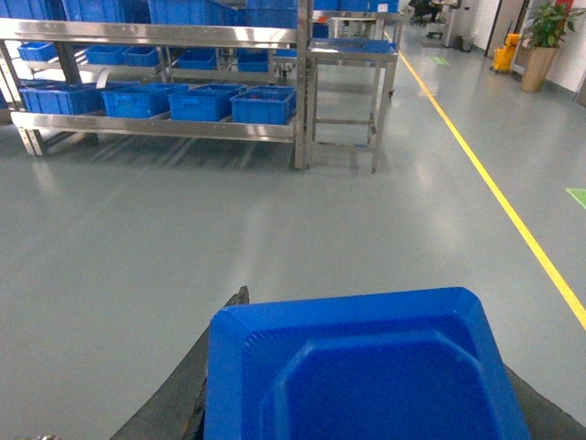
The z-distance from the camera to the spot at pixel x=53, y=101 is 234.6 centimetres.
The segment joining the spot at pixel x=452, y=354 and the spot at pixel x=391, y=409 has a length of 1.3 centimetres.
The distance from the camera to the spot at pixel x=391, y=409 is 6.0 centimetres.
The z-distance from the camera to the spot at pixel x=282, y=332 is 6.2 centimetres.
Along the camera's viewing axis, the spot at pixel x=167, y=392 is 6.6 centimetres out.
